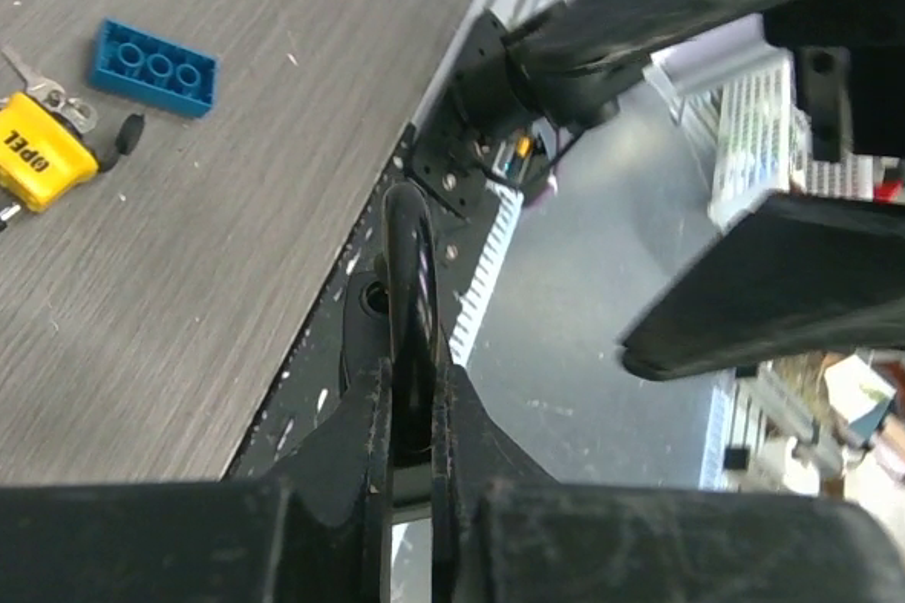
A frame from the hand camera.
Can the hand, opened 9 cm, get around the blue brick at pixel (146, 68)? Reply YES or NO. YES
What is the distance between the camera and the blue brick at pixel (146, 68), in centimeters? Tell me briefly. Looks like 36 cm.
